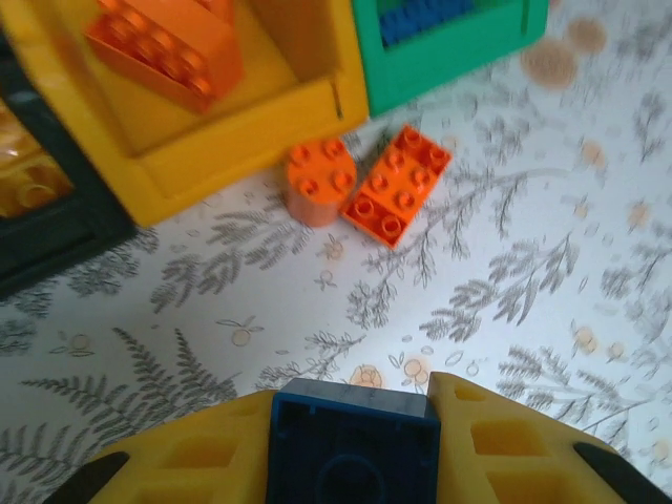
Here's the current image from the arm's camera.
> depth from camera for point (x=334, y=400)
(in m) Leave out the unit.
0.073
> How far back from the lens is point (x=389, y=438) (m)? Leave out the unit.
0.072
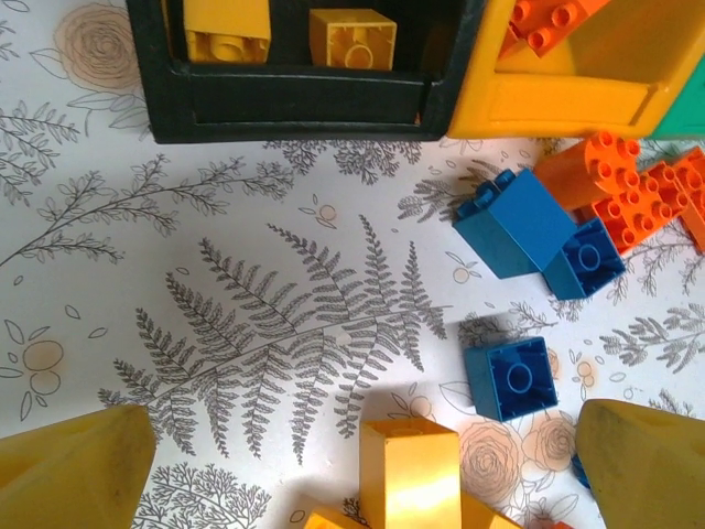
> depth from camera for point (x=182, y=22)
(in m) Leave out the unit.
0.160
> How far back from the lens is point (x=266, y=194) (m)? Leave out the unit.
0.192
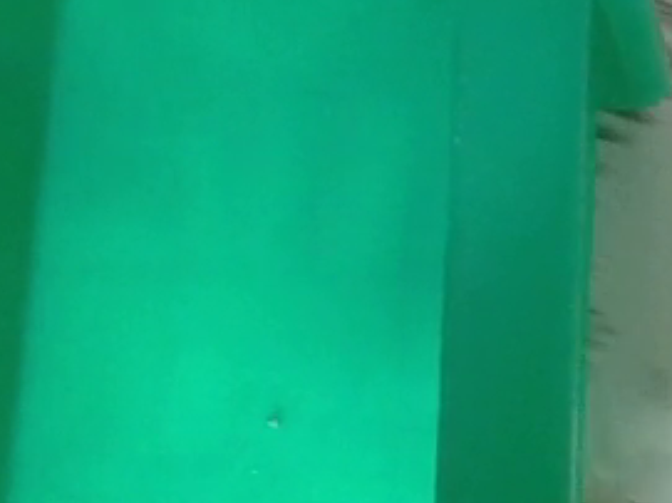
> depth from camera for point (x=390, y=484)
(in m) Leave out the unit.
0.151
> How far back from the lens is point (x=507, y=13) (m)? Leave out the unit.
0.070
